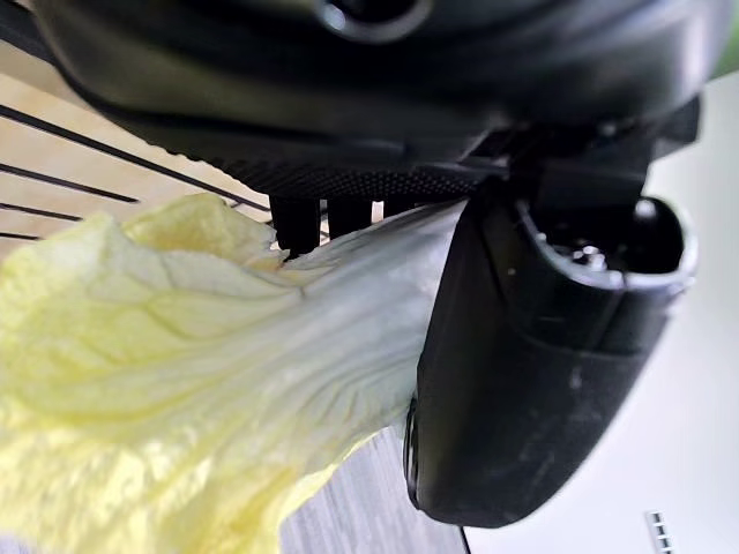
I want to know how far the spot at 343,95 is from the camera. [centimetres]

About 4.7 cm.

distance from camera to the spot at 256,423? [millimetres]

That's 90 mm.

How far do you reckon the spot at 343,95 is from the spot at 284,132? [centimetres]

Around 1.2 cm.

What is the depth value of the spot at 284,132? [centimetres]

5.4 cm.

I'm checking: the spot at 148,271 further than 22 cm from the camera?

nope

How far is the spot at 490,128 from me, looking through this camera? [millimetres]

Somewhere near 50 mm.

